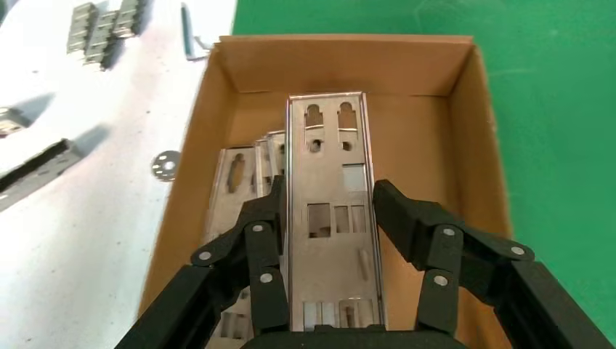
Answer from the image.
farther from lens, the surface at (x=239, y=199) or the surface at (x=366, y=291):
The surface at (x=239, y=199)
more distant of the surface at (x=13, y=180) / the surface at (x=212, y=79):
The surface at (x=13, y=180)
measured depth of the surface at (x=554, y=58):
10.0 inches
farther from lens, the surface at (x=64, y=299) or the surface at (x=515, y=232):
The surface at (x=64, y=299)
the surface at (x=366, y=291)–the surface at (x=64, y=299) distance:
14.1 inches
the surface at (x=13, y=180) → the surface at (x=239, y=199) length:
13.9 inches
